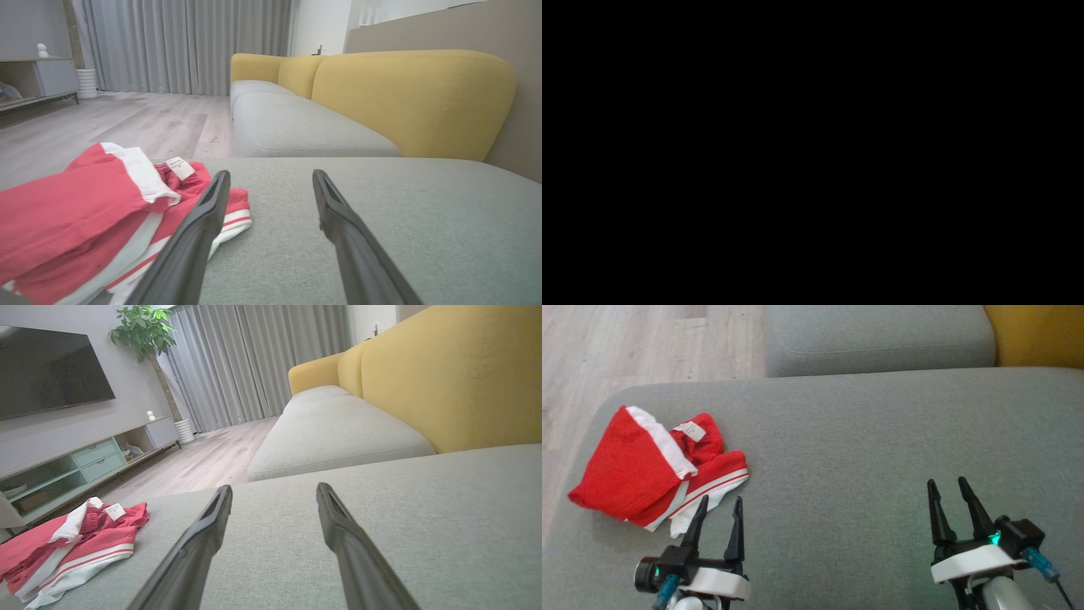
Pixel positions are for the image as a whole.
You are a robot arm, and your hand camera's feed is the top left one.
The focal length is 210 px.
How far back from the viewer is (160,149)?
133.6 centimetres

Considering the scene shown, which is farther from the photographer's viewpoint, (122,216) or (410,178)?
(410,178)

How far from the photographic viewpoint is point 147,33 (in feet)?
9.583

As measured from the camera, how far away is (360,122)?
1.018 m

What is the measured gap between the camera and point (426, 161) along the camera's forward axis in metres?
0.529

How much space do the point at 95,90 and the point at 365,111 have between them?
316.2 cm

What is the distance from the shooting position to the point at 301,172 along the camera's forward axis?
1.292ft

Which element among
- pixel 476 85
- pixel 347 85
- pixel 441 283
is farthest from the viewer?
pixel 347 85

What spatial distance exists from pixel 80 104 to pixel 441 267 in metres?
3.199

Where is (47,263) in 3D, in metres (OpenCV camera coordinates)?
(-0.165, 0.075, 0.141)

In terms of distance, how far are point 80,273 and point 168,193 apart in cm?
8.3

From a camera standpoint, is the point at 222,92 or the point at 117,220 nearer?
the point at 117,220

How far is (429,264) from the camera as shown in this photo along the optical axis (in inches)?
8.70

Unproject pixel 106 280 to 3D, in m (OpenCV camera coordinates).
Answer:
(-0.133, 0.095, 0.159)

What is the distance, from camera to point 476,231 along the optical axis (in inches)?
10.63

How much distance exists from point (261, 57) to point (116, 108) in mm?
1786

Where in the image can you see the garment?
(85,211)

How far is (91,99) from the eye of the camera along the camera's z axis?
2.525 m
